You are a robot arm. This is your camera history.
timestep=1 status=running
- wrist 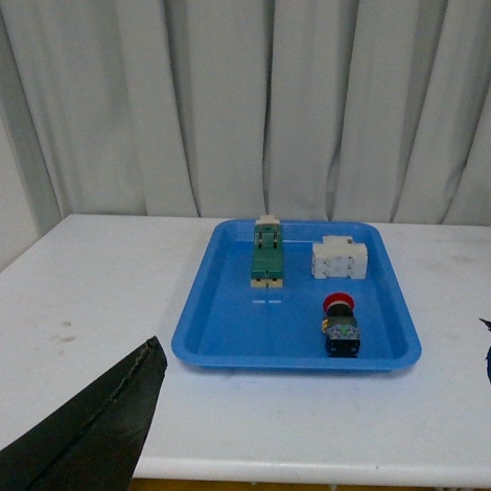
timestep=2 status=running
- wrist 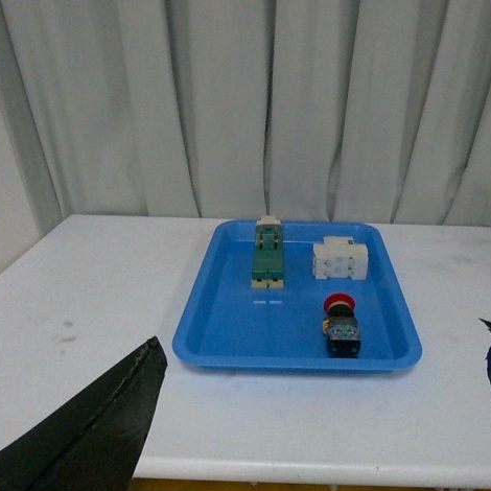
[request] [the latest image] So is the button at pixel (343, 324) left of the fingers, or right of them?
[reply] Right
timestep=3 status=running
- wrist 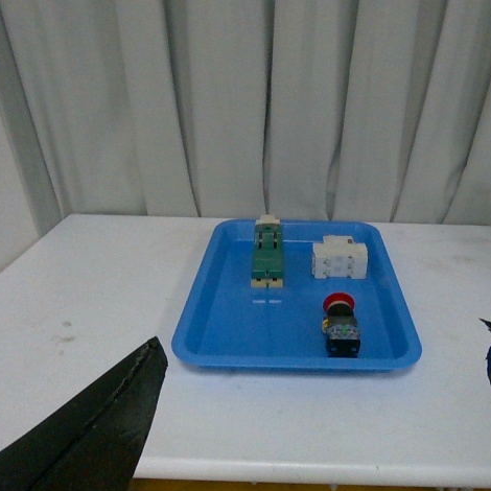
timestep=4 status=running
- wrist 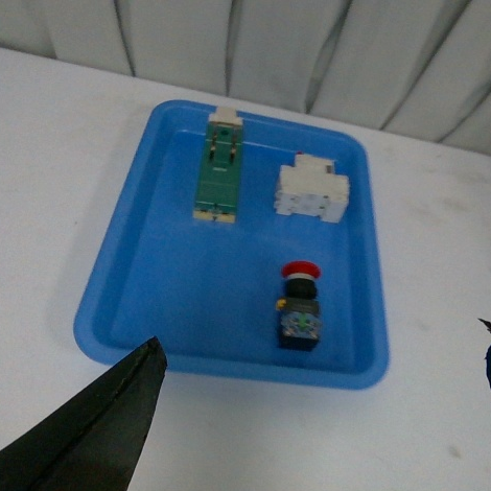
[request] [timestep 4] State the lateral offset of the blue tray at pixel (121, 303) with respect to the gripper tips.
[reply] 15.6 centimetres to the left
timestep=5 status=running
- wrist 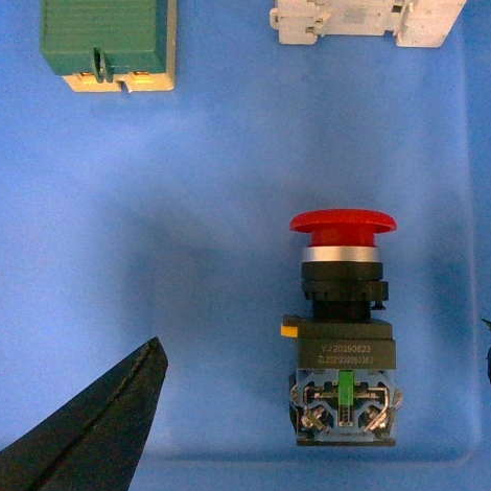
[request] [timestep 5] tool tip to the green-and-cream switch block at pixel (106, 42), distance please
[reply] Approx. 13.3 centimetres
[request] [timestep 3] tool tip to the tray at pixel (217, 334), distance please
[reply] Approx. 41.0 centimetres
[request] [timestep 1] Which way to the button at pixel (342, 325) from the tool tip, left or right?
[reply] Right
